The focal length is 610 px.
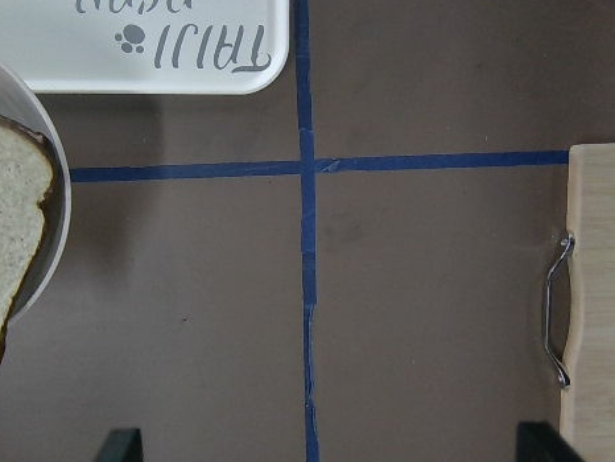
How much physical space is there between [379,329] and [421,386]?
0.181 ft

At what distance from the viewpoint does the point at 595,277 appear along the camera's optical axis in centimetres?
44.7

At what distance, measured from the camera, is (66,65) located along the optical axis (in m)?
0.414

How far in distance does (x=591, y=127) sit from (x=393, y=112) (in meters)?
0.142

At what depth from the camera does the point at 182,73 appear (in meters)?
0.420

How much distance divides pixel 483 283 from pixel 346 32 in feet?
0.677

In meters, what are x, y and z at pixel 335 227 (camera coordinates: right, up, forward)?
(0.020, 0.002, 0.446)

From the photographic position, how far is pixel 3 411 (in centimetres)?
44.7

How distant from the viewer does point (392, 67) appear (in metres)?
0.431

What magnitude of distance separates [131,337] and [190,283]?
60 millimetres

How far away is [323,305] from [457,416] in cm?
13.4

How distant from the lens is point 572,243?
1.464 ft

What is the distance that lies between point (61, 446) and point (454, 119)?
37.6cm

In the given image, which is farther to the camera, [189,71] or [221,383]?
[221,383]

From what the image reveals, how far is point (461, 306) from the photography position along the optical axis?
0.461 metres

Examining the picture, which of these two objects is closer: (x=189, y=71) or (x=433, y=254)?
(x=189, y=71)

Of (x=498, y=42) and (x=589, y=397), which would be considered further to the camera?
(x=589, y=397)

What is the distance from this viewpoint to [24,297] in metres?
0.350

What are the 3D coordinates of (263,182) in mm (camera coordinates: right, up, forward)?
(-32, 34, 438)

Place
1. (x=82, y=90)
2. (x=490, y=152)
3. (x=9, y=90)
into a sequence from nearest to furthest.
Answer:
(x=9, y=90) < (x=82, y=90) < (x=490, y=152)

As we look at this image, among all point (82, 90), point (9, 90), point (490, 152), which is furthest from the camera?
point (490, 152)

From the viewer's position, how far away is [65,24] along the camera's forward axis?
0.410m

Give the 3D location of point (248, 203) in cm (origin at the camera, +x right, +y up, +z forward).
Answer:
(-4.2, 1.9, 43.9)
